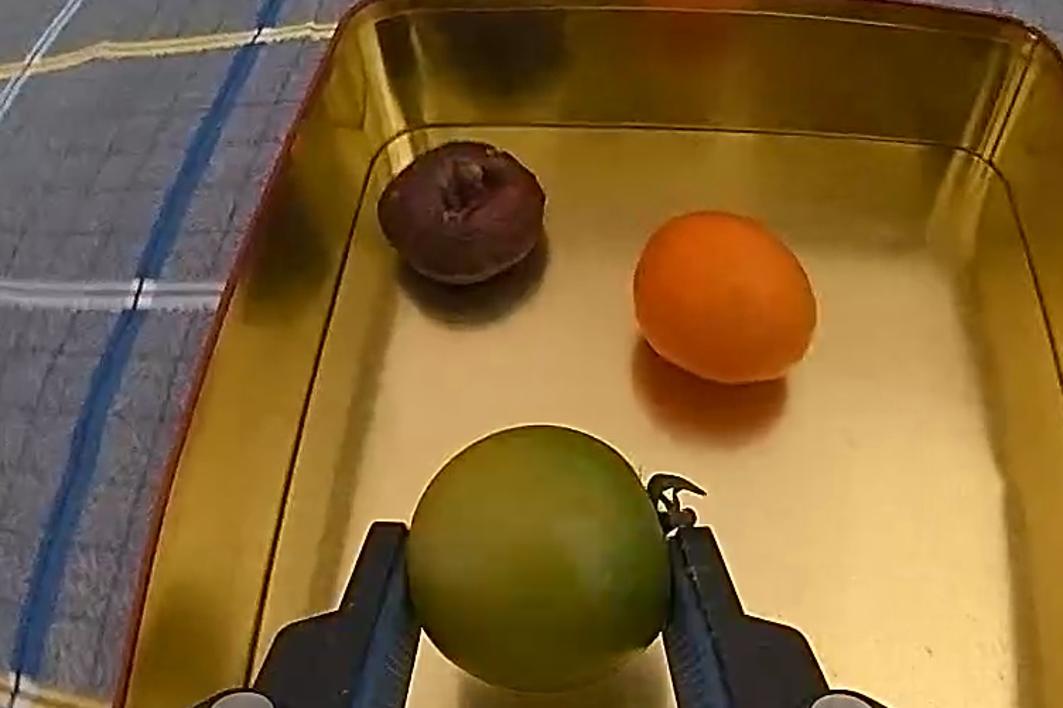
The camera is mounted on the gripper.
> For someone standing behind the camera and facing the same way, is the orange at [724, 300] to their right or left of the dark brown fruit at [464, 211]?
Right
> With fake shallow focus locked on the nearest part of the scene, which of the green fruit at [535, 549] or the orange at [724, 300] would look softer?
The orange
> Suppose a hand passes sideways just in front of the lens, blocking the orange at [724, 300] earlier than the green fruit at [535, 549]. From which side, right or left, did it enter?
Right
